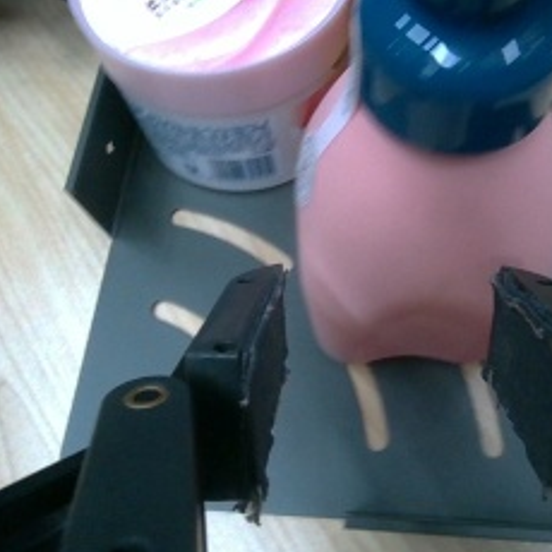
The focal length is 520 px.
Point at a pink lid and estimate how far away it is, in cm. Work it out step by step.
Position in the image: (205, 56)
Edges: (102, 57), (339, 57)
Apparent size = 339 - 102 = 237 px
True size ≈ 7.6 cm
Distance = focal length * true size / apparent size = 520 * 7.6 / 237 = 16.7 cm
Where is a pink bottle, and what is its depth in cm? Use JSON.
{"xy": [433, 186], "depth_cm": 11.3}
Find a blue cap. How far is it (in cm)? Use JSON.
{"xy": [464, 56], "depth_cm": 8.8}
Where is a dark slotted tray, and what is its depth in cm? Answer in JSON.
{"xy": [442, 483], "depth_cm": 17.8}
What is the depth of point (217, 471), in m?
0.077
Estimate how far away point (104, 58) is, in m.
0.167
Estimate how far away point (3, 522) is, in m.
0.061
